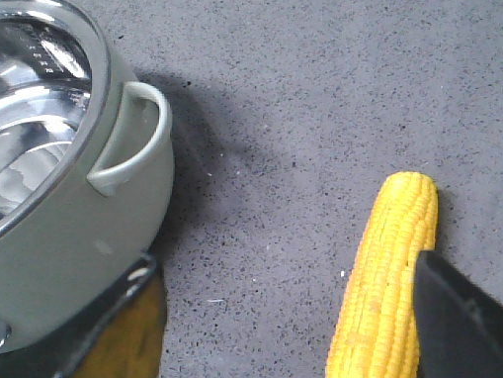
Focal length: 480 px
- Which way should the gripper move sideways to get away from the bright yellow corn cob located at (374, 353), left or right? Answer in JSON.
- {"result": "left"}
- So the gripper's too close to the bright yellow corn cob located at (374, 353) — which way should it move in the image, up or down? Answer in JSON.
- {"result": "up"}
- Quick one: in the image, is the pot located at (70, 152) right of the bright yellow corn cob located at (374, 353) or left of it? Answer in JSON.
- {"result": "left"}
